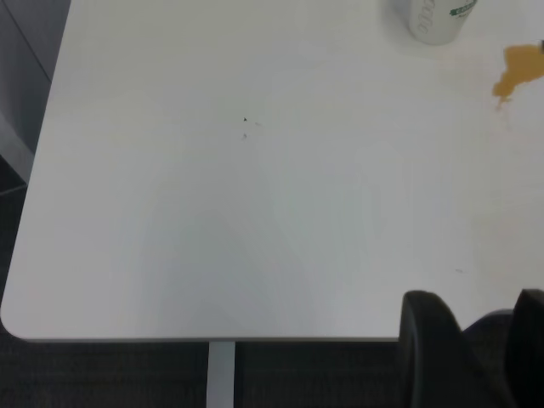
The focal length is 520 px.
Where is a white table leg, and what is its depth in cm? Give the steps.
Position in the image: (219, 391)
Endpoints: (208, 374), (234, 375)
Span in the image = √((234 - 208)² + (375 - 374)²) = 26 px
Actual span ≈ 6.9 cm
Distance = focal length × actual span / span in the image = 520 × 6.9 / 26 = 138.0 cm
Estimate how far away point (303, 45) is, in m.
0.62
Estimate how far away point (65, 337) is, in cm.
46.9
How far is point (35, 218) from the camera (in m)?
0.52
